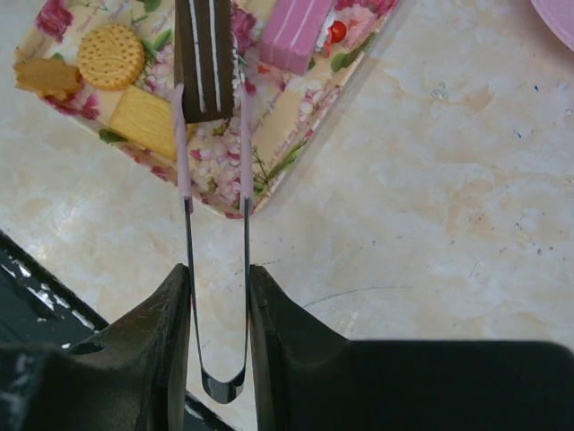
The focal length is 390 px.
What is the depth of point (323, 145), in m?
0.267
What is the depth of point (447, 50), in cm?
26.4
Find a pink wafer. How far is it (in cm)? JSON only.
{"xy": [291, 36], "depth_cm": 24.3}
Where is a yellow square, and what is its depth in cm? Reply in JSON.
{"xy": [143, 118], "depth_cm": 26.8}
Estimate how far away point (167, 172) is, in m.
0.264
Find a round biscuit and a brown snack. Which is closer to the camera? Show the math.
Round biscuit: at (111, 56), depth ≈ 27.1 cm
Brown snack: at (204, 58), depth ≈ 17.8 cm
Comparison: 17.8 < 27.1
Closer: brown snack
